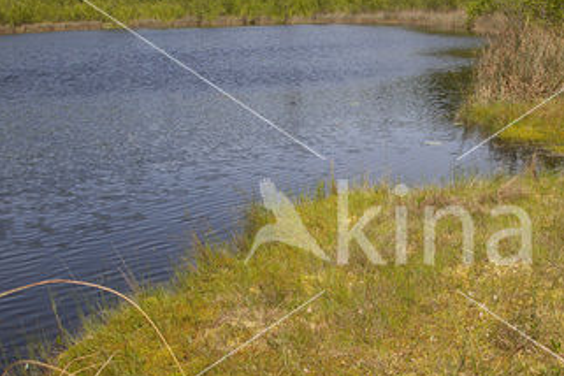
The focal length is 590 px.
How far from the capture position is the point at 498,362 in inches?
182

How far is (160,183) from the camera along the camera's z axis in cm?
1236

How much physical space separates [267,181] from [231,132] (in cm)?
507

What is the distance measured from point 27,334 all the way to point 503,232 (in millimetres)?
5597

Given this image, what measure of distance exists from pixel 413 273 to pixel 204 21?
65.4 metres

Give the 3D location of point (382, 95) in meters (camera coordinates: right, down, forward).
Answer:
(3.61, -3.28, 21.02)

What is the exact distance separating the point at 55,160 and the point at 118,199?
3701mm

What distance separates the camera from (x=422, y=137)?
14778 millimetres

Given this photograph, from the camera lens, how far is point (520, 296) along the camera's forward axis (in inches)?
218

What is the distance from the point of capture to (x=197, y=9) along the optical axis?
70.6 m

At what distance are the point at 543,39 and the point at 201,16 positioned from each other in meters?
58.0

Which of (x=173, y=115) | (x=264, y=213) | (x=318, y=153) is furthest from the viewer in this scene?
(x=173, y=115)

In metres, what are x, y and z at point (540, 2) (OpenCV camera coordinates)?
(8.29, -5.99, 18.26)

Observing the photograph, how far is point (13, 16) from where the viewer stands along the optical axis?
59.3 metres

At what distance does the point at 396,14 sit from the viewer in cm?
6286

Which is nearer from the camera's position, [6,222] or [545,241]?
[545,241]

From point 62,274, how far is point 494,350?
6005 millimetres

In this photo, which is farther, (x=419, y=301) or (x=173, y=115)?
(x=173, y=115)

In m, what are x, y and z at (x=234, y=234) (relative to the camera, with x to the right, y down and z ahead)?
(-0.64, 0.68, 8.79)

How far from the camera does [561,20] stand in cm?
1770

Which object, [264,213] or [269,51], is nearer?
[264,213]

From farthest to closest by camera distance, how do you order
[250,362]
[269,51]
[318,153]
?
[269,51] → [318,153] → [250,362]

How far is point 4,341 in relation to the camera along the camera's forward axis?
6.97m
